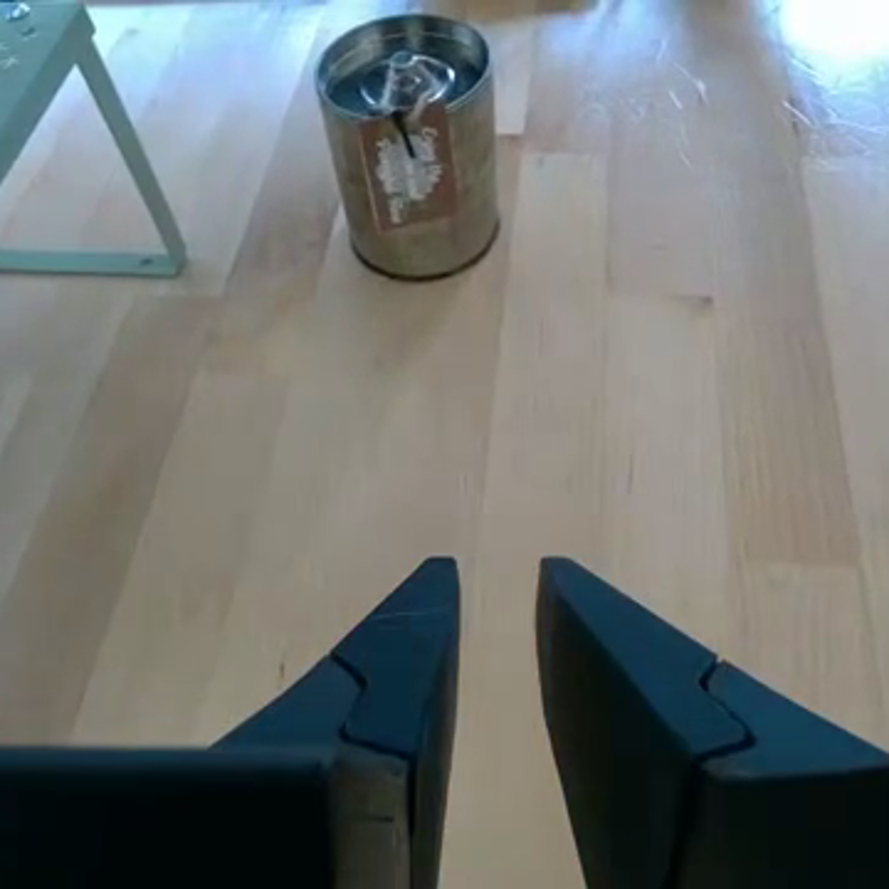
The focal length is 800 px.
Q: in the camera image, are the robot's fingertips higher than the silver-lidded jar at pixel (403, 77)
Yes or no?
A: no
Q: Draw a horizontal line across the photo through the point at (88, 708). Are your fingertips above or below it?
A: above
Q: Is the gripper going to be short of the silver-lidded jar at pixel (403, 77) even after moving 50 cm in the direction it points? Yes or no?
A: no
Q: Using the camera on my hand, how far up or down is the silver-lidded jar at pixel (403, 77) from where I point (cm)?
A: up 8.8
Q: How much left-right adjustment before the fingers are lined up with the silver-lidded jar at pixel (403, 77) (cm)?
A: left 1.8
